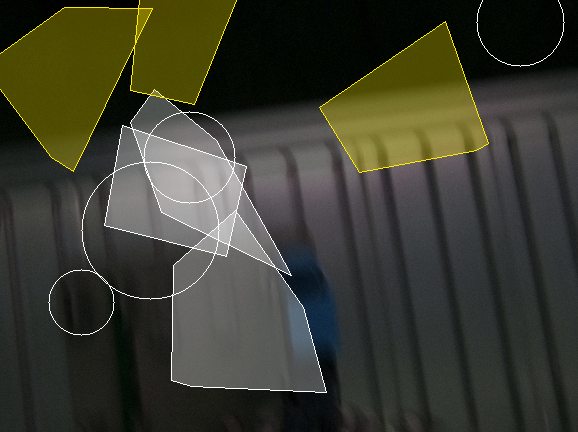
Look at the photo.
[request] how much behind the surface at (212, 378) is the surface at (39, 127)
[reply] 79.3 centimeters
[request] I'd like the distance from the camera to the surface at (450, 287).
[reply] 32.8 centimeters
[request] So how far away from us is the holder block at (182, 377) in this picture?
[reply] 30.2 centimeters
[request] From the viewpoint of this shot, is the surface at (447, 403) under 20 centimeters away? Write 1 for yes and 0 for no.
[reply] 0
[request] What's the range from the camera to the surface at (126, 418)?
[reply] 27.7 centimeters
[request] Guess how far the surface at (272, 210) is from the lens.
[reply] 32.6 centimeters
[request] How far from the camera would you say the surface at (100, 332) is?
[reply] 30.2 centimeters
